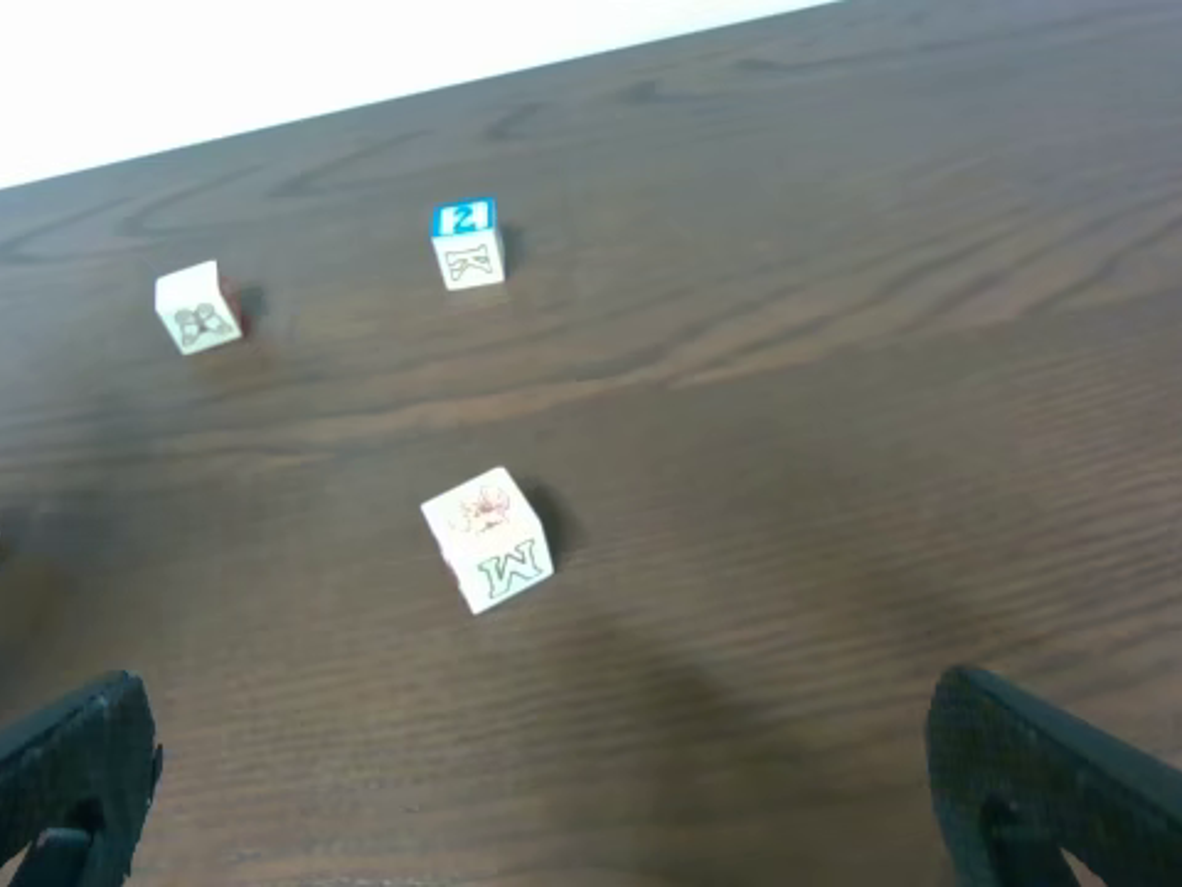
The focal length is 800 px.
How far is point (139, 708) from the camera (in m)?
0.10
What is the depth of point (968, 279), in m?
0.33
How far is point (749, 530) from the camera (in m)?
0.27
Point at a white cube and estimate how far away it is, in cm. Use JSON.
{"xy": [469, 245], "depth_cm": 37.2}
